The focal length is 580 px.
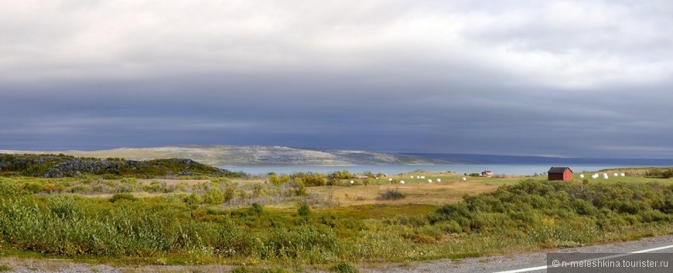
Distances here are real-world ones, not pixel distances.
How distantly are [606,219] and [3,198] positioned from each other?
24.2 meters

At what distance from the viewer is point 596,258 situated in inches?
464

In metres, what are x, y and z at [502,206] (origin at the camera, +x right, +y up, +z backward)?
(8.59, -3.60, -30.27)

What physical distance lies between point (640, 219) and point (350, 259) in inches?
713

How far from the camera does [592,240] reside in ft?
49.5

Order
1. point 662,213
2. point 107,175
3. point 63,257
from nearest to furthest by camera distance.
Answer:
point 63,257
point 662,213
point 107,175

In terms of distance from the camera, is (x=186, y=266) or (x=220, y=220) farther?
(x=220, y=220)

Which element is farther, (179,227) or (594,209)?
(594,209)

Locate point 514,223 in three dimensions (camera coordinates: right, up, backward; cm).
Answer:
(798, -388, -2617)

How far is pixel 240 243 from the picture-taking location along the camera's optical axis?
16.2 m

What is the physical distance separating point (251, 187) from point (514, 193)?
30768 millimetres

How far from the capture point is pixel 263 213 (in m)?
33.0

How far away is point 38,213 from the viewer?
17.0 meters

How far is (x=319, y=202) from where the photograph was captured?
4600 cm

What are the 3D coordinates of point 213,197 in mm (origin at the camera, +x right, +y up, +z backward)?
(-9005, -4460, -42688)

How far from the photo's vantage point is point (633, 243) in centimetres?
1455

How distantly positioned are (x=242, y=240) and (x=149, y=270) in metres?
5.70

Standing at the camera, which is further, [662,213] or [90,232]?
[662,213]

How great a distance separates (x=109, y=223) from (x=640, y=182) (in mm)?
45800

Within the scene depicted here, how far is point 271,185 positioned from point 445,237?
135ft

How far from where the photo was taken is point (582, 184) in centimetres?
3959

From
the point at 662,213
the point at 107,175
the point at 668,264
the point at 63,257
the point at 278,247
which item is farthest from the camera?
the point at 107,175

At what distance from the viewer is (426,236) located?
79.4ft
